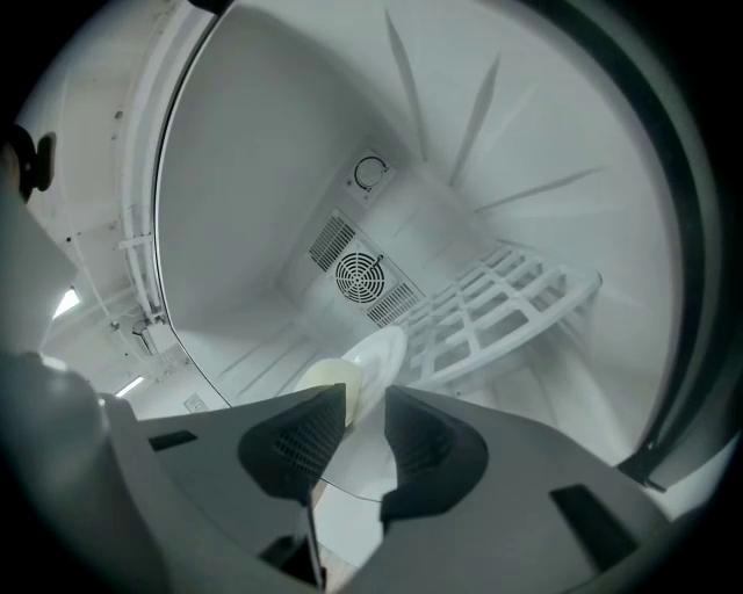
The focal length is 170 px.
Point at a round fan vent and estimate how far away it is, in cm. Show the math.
Location: (356, 277)
Opposite edges: (359, 252), (359, 303)
Apparent span = 303 − 252 = 51 px
Actual span ≈ 8.1 cm
Distance from the camera = focal length × actual span ÷ apparent span = 170 × 8.1 ÷ 51 = 27.0 cm
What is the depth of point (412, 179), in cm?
19.2
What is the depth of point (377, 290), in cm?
26.8
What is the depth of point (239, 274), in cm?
23.8
